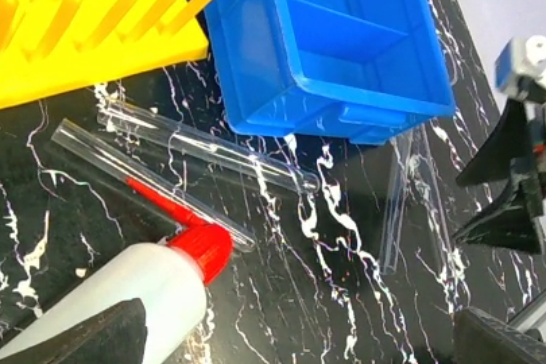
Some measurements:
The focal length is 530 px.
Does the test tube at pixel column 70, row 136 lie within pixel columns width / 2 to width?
No.

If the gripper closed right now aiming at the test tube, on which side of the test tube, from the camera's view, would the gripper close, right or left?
Right.

